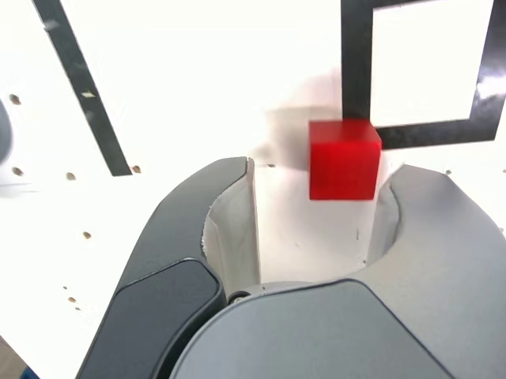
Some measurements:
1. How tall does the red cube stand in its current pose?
0.042 m
